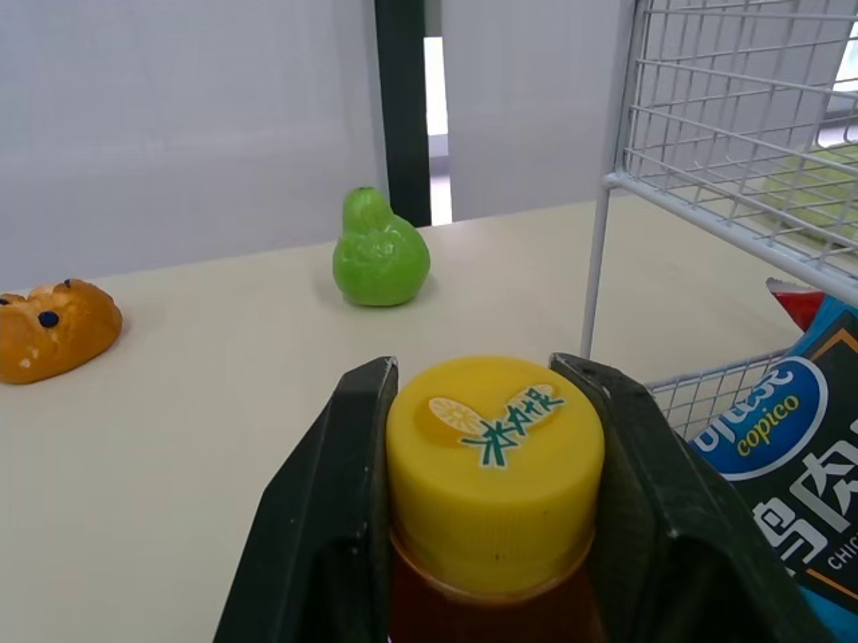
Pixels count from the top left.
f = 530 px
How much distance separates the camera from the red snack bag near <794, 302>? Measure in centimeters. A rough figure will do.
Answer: 23 cm
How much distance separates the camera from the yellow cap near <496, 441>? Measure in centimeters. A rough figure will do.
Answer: 7 cm
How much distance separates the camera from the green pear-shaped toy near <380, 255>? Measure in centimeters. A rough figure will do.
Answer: 38 cm
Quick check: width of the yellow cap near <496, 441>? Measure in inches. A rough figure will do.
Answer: 1 in
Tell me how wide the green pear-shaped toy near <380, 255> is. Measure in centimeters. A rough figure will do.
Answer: 7 cm
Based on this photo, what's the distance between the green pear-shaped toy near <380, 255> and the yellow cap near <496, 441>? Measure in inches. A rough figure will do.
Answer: 13 in
